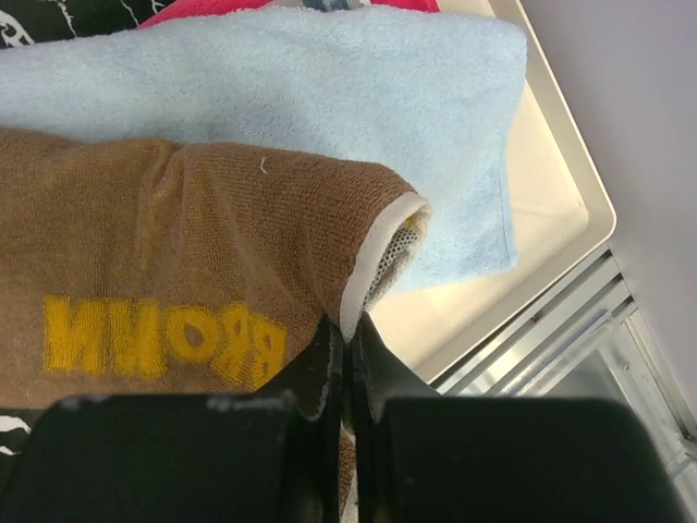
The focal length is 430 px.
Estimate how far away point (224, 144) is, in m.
0.172
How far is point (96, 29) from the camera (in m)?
0.267
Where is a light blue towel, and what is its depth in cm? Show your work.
Position in the image: (410, 92)
Opposite edges: (35, 129), (503, 155)
Size in the image = √((503 − 35)² + (155 − 129)²) = 469 px
True size ≈ 28.2 cm
Distance = focal length × true size / size in the image = 430 × 28.2 / 469 = 25.9 cm
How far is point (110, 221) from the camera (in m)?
0.182
